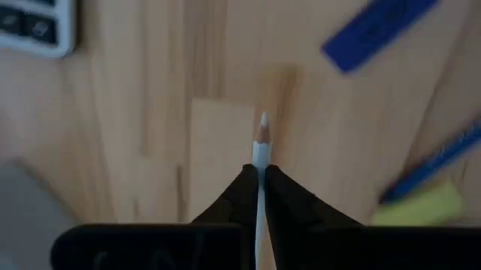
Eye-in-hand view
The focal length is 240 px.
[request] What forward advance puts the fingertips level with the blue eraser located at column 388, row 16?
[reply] 3.1 centimetres
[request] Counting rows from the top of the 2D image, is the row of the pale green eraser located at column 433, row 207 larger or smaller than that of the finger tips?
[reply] larger
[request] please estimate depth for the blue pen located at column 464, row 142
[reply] 13.0 centimetres
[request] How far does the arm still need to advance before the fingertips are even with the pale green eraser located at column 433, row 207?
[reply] 2.7 centimetres
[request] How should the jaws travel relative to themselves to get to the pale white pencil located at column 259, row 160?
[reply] left: 0.3 centimetres / up: 1.0 centimetres / back: 0.1 centimetres
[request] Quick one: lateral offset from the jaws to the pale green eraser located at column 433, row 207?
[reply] right: 10.6 centimetres
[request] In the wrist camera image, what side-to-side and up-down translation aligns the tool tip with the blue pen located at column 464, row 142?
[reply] right: 11.0 centimetres / up: 0.9 centimetres
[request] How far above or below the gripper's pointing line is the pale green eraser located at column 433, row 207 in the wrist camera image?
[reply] down: 3.5 centimetres
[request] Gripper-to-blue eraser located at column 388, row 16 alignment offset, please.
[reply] right: 5.9 centimetres / up: 7.0 centimetres
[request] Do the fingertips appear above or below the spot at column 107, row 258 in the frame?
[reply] above
